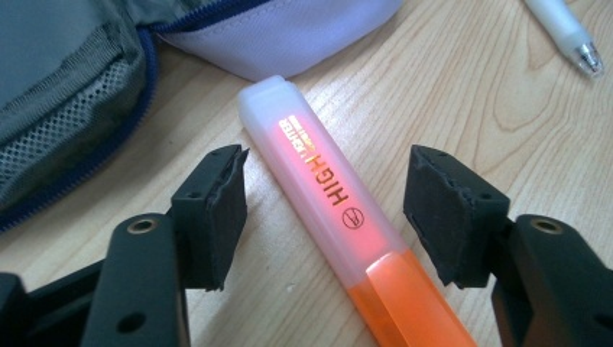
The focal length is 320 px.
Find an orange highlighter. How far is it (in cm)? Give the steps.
Pixel: (340, 232)
Endpoints: (318, 246), (378, 205)
Apparent span = √((378 − 318)² + (246 − 205)²) = 73 px
Actual span ≈ 2.4 cm
Distance from the camera = focal length × actual span ÷ apparent span = 320 × 2.4 ÷ 73 = 10.5 cm
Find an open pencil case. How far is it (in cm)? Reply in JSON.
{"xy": [65, 93], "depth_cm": 9.8}
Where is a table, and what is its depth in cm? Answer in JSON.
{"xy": [477, 109], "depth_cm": 13.9}
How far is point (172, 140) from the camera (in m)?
0.125
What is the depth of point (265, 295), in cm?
10.5
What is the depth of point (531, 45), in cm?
15.7
